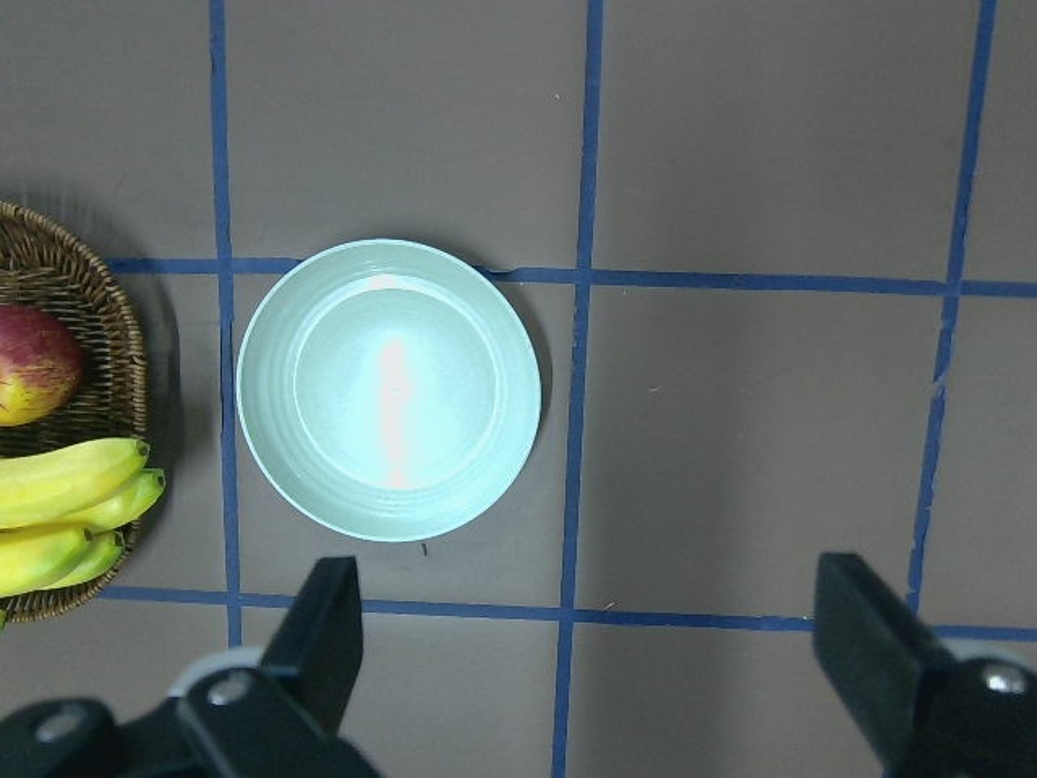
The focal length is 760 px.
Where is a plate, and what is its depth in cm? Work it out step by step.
Location: (386, 389)
Edge pixels: (237, 390), (540, 390)
Span in the image = 540 - 237 = 303 px
Physical span ≈ 19.7 cm
Distance = focal length × physical span / span in the image = 760 × 19.7 / 303 = 49.4 cm
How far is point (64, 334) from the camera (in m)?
0.481
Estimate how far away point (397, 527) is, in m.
0.514
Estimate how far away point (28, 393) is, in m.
0.453
